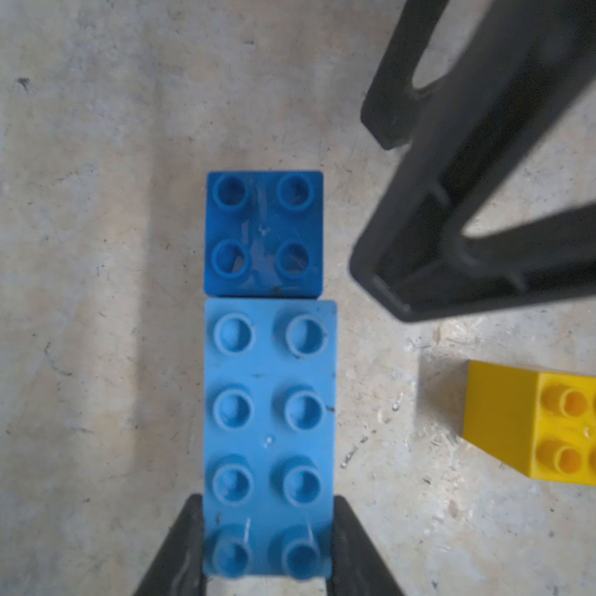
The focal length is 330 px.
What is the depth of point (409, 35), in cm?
8.3
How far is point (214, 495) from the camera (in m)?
0.074
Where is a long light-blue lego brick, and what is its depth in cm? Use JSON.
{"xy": [270, 439], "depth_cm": 7.3}
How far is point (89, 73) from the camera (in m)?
0.143
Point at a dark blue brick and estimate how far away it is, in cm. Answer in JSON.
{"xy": [263, 234], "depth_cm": 7.6}
